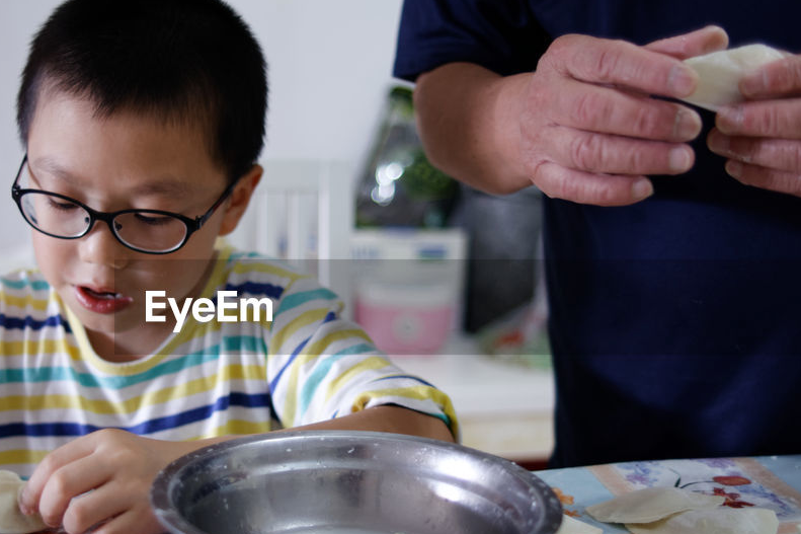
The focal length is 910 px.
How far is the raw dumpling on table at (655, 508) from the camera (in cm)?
82.3
